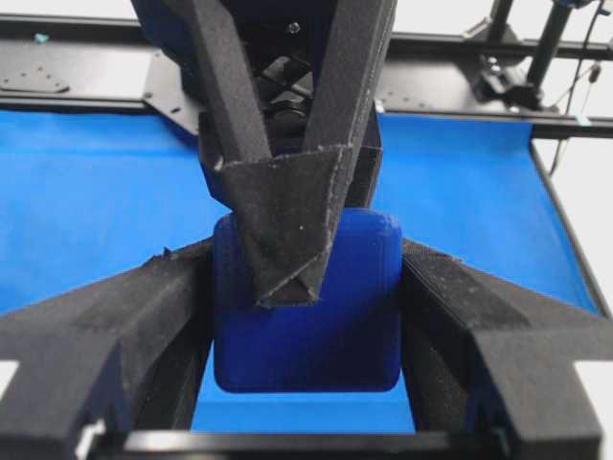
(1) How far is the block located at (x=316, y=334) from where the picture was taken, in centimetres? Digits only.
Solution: 13.9
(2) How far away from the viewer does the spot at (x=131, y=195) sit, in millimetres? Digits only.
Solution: 555
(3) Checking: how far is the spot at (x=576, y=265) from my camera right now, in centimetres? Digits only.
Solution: 53.6
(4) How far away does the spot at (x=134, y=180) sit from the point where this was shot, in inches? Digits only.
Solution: 22.3
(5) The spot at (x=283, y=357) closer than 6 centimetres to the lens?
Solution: No
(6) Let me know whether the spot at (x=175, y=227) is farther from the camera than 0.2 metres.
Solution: Yes
